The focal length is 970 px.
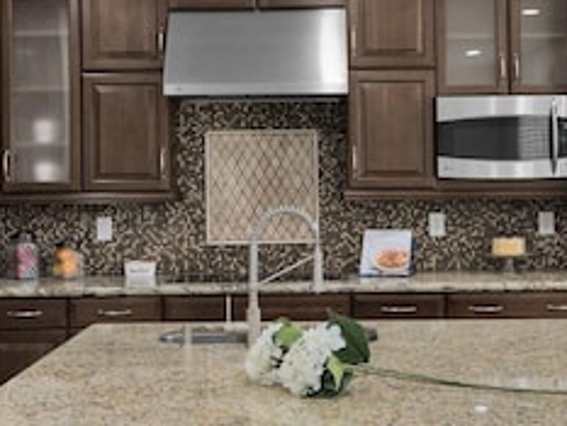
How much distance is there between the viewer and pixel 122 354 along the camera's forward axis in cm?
270

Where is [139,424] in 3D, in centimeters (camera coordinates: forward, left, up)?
(193, 28, -41)

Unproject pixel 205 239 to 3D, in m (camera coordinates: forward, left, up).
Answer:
(5.14, 0.41, -0.14)

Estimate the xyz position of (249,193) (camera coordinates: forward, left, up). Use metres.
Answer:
(5.10, 0.17, 0.11)

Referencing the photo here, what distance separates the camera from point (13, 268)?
512 cm

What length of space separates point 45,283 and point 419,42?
85.8 inches

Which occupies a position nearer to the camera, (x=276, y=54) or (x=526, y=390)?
(x=526, y=390)

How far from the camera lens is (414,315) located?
4528 millimetres

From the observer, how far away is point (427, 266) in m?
5.09

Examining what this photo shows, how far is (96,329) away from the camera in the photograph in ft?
10.3

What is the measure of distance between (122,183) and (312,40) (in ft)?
3.86

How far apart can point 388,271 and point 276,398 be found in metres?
2.80

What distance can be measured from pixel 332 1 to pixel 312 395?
2937mm

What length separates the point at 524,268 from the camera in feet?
16.6

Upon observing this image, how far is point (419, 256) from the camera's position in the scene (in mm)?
5095

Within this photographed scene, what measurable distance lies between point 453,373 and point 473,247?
109 inches

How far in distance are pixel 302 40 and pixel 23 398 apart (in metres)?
2.85

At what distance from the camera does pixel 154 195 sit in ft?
15.9

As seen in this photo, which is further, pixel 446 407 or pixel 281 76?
pixel 281 76

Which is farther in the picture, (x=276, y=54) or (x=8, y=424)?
(x=276, y=54)

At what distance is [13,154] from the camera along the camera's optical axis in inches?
191
